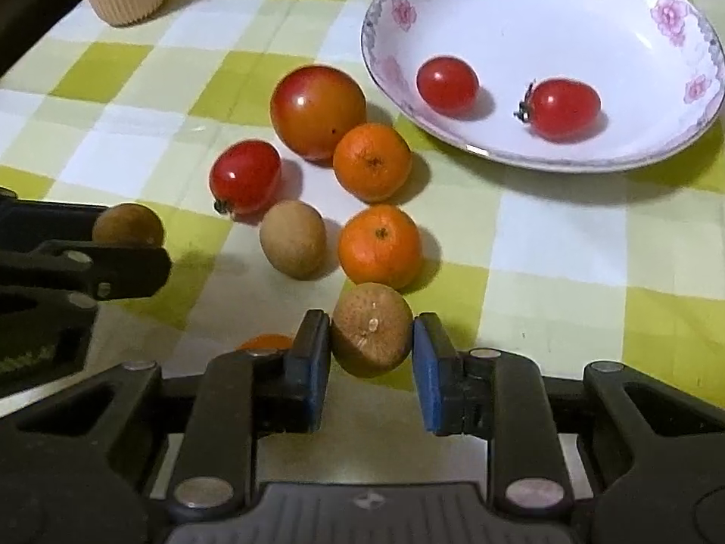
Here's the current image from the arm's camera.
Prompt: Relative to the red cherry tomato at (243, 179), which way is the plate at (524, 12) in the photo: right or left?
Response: Right

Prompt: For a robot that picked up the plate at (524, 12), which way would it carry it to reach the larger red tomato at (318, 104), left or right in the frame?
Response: Left

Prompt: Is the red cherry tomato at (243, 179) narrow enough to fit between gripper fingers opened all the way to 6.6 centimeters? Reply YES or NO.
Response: YES

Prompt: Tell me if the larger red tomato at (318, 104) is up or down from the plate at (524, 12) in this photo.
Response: Down

